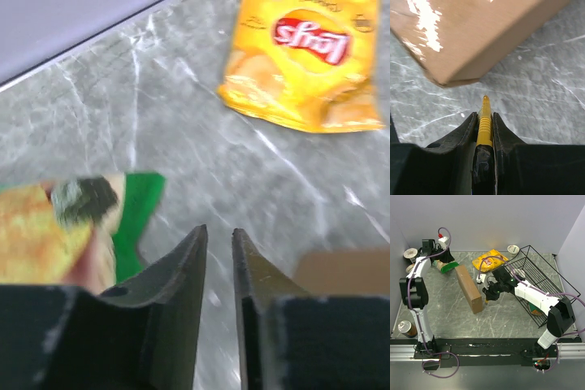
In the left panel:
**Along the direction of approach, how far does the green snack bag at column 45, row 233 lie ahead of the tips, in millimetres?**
24mm

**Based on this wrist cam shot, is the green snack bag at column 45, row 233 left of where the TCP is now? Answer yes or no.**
Yes

